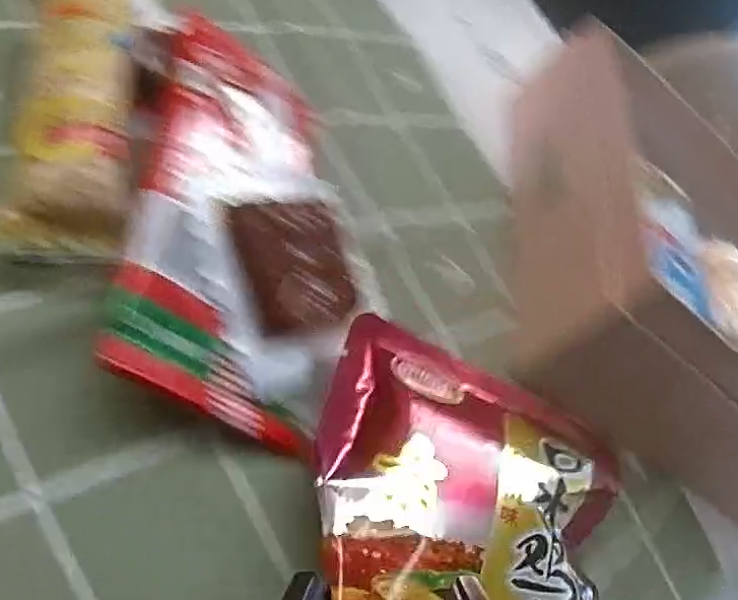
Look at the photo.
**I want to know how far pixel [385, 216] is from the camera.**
Looks like 27.3cm.

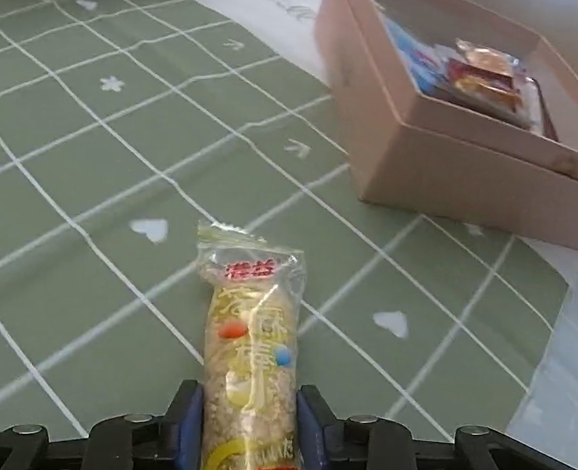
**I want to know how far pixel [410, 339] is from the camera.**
Looks like 21.0cm.

